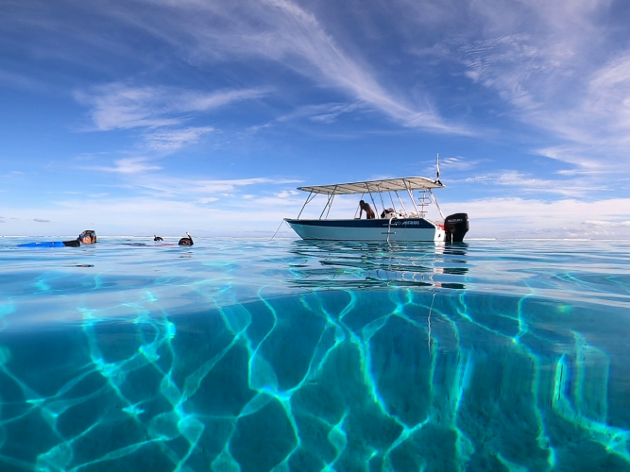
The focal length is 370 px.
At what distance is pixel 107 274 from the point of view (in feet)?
21.5

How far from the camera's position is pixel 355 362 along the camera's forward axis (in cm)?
299

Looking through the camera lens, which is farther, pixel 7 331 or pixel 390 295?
pixel 390 295

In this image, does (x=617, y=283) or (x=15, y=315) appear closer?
(x=15, y=315)

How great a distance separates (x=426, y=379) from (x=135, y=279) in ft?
15.4

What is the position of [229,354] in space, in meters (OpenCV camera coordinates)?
(-0.69, 0.98, 3.12)

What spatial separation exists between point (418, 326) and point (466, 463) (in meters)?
1.11

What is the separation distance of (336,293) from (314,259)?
227 inches

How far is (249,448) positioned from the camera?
2.59 metres

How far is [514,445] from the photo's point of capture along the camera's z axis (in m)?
2.42

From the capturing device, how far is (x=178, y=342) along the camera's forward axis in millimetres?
3188

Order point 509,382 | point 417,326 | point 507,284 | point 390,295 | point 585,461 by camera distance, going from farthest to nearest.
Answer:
point 507,284 → point 390,295 → point 417,326 → point 509,382 → point 585,461

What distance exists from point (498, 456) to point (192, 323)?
261 cm

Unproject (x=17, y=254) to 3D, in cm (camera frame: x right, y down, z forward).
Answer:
(-900, 57, 1207)

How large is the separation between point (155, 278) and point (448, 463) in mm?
4849

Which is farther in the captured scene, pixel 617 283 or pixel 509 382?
pixel 617 283

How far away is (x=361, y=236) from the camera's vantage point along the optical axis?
25.4 metres

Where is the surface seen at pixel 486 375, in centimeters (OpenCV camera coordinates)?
(132, 107, 275)

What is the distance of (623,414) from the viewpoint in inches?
93.6

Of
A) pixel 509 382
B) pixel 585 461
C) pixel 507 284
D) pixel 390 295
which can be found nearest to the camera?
pixel 585 461

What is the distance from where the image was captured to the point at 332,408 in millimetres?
2742

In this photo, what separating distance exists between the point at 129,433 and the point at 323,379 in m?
1.39

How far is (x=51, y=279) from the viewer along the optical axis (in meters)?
5.99
